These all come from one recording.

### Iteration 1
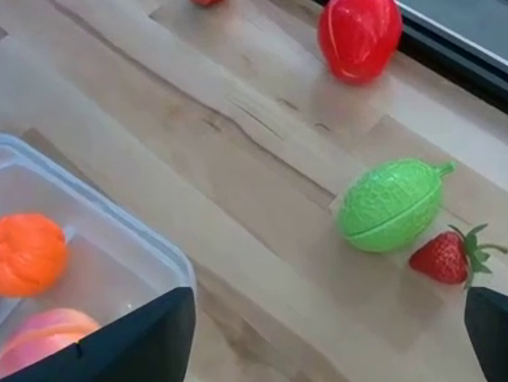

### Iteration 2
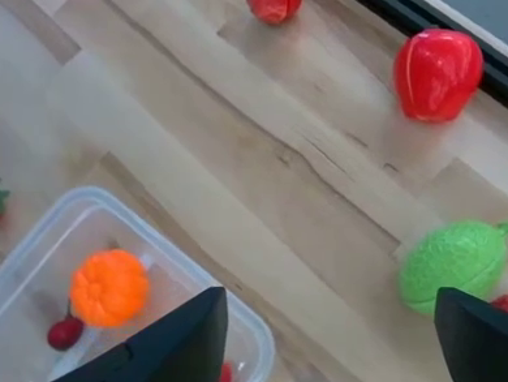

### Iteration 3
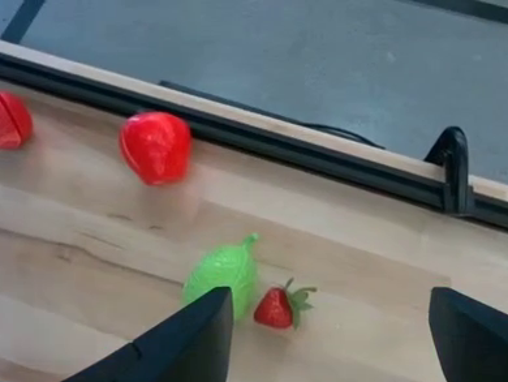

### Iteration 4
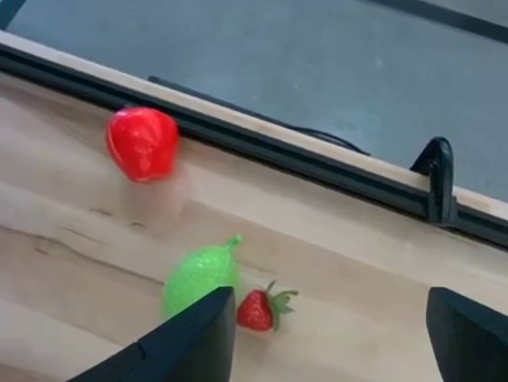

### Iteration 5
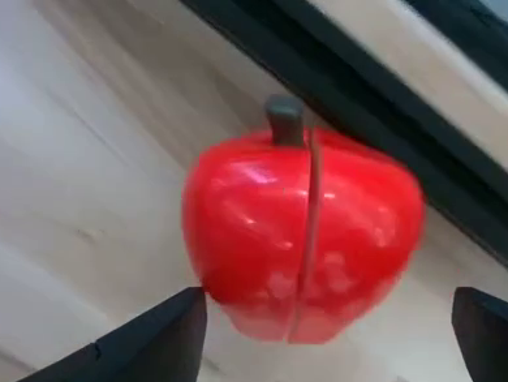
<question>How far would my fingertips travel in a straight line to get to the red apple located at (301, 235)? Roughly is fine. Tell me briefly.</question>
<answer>About 25mm from the red apple located at (301, 235).</answer>
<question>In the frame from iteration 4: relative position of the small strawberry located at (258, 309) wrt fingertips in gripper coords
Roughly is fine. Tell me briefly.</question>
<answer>About 44mm to the left, 109mm down and 182mm forward.</answer>
